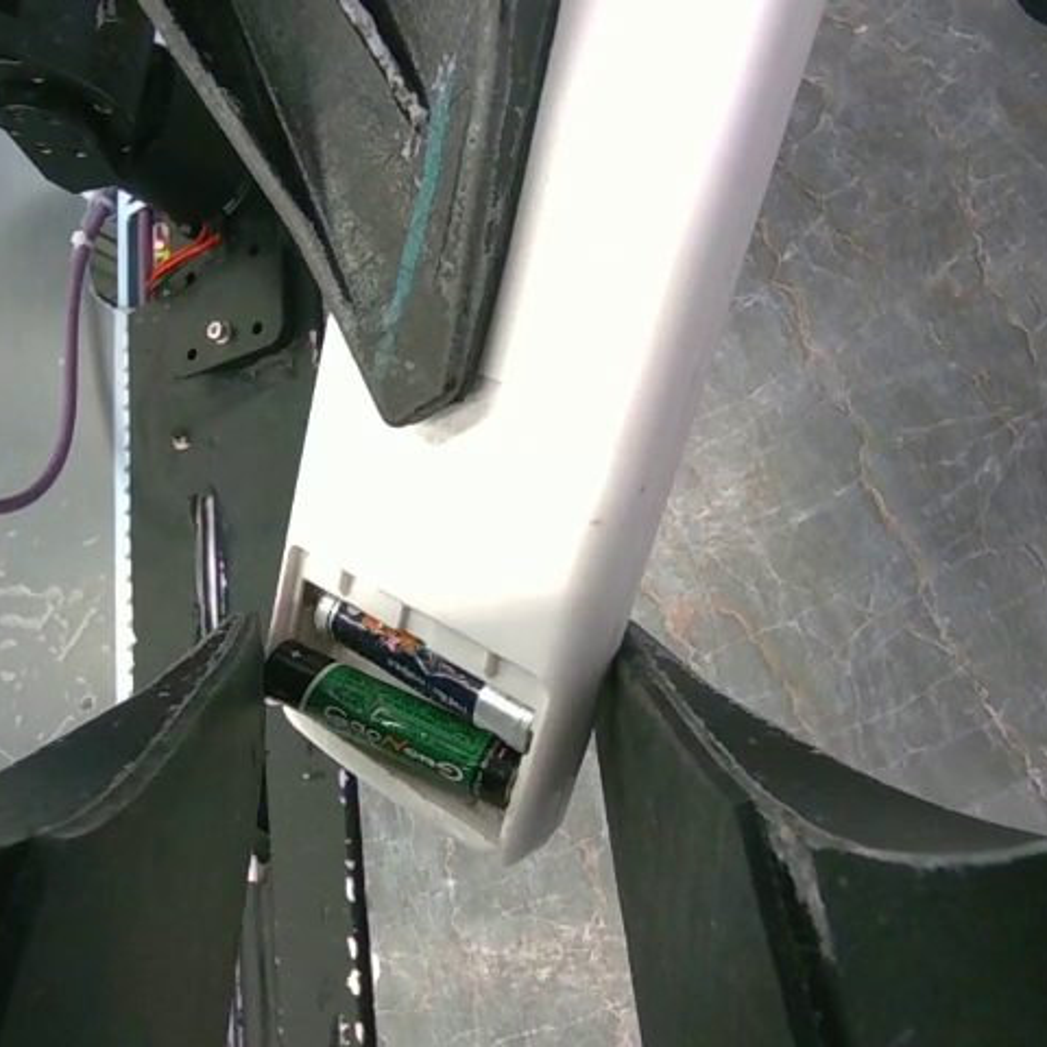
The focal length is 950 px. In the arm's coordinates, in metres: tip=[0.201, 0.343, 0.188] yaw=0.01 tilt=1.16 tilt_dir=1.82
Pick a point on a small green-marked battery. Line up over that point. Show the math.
Small green-marked battery: pixel (350, 699)
Going straight down, the gripper lands at: (434, 632)
Gap right in the image: about -0.007 m
Gap up in the image: about -0.011 m
Image right, in the arm's axes = (cos(yaw), sin(yaw)) = (cos(0.01), sin(0.01)) = (1.000, 0.010)
Image up, in the arm's axes = (-sin(yaw), cos(yaw)) = (-0.010, 1.000)
Move = gap right * image right + gap up * image up = -0.007 * (1.000, 0.010) + (-0.011) * (-0.010, 1.000) = (-0.007, -0.011) m
Goal = tip + move = (0.201, 0.343) + (-0.007, -0.011) = (0.194, 0.332) m
Length of the move = sqrt((-0.007)^2 + (-0.011)^2) = 0.013 m
Lined up before the move (within 0.02 m)? 0.013 < 0.02, so yes
